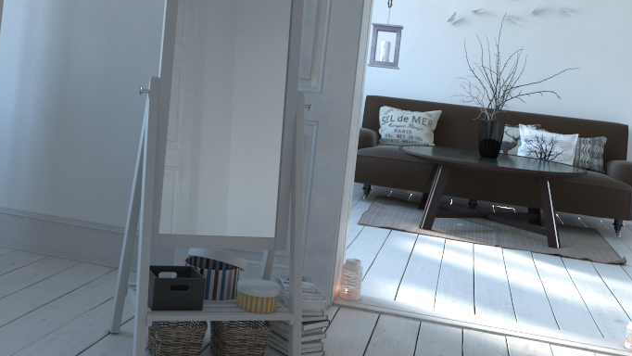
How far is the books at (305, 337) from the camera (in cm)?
286.0
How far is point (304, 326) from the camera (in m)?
2.84
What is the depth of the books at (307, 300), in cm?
285.2
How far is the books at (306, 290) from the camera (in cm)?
285.7
